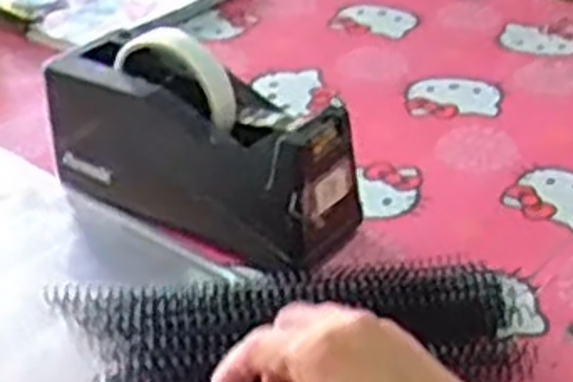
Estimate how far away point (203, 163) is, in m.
0.62
